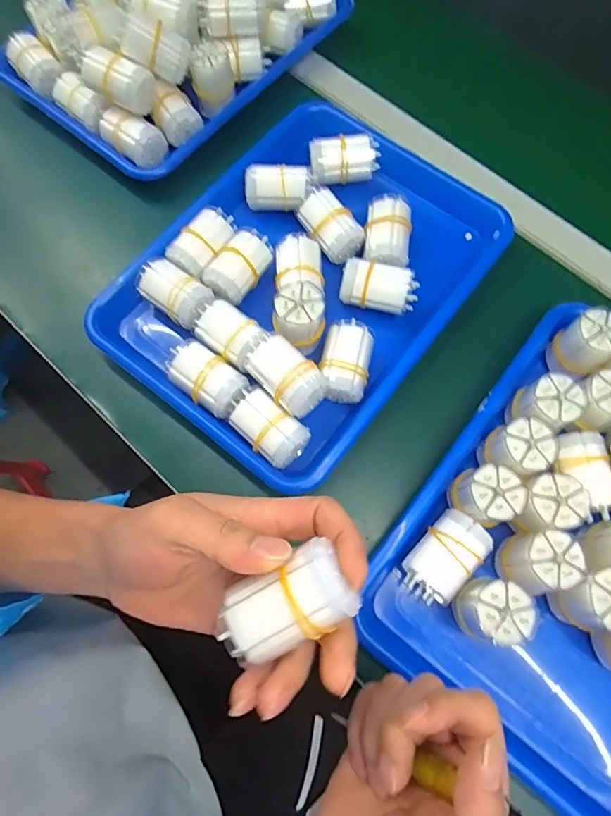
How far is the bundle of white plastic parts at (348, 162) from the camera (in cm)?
45.6
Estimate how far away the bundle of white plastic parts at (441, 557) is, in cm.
34.9
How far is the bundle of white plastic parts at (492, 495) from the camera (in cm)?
34.0
